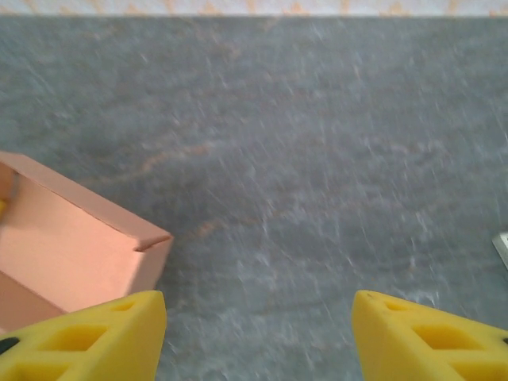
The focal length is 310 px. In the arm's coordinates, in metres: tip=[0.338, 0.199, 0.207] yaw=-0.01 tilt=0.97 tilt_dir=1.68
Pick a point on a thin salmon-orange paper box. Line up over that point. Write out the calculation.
Thin salmon-orange paper box: pixel (76, 252)
Going straight down, the gripper lands at: (296, 340)
Error right in the image ≈ -0.160 m
Error up in the image ≈ 0.058 m
Image right, in the arm's axes = (cos(yaw), sin(yaw)) = (cos(-0.01), sin(-0.01)) = (1.000, -0.010)
Image up, in the arm's axes = (-sin(yaw), cos(yaw)) = (0.010, 1.000)
Move = error right * image right + error up * image up = -0.160 * (1.000, -0.010) + 0.058 * (0.010, 1.000) = (-0.159, 0.060) m
Target = tip + move = (0.338, 0.199) + (-0.159, 0.060) = (0.179, 0.259) m
Distance to move = sqrt((-0.159)^2 + 0.060^2) = 0.170 m
Lined up to begin with (within 0.02 m)? 0.170 >= 0.02, so no
